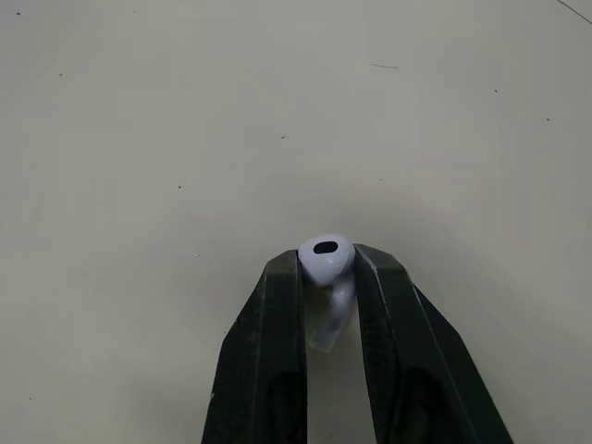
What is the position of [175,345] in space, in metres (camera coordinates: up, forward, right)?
(-0.031, 0.092, -0.031)

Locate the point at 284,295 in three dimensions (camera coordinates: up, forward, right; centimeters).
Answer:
(-1.4, 7.1, -0.2)

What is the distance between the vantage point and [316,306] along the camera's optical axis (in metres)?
0.091

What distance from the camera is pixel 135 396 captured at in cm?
8.6

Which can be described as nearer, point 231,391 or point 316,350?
point 231,391

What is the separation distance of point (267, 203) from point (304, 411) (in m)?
0.057

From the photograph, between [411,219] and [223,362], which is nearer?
[223,362]

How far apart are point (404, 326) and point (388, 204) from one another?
49 millimetres

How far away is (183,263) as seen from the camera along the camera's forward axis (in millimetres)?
100

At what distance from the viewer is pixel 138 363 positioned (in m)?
0.090

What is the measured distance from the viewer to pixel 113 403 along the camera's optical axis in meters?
0.086

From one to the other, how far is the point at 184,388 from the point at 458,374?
0.062 metres

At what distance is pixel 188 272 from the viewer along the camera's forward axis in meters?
0.099

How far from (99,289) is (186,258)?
25 millimetres

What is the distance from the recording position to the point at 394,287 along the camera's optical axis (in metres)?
0.073

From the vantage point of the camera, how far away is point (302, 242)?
0.326 ft

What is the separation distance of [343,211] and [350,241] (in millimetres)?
11

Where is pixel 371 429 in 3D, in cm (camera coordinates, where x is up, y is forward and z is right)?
(-4.8, 8.4, 1.8)

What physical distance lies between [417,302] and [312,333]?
32 mm

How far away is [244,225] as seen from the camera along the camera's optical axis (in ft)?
0.336
